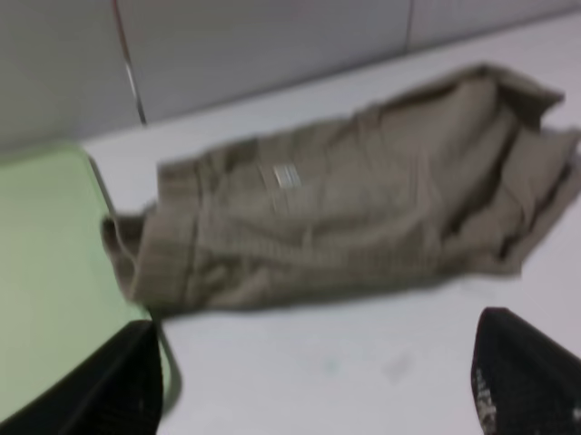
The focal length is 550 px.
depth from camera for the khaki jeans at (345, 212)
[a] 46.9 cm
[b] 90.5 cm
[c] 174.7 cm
a
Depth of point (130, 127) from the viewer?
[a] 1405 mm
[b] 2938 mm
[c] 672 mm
c
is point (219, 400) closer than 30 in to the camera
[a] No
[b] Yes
b
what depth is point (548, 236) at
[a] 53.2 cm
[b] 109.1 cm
a
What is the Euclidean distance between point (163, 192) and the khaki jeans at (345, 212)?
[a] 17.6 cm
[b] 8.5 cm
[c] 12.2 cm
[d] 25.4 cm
a
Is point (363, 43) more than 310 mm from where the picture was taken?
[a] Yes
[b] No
a
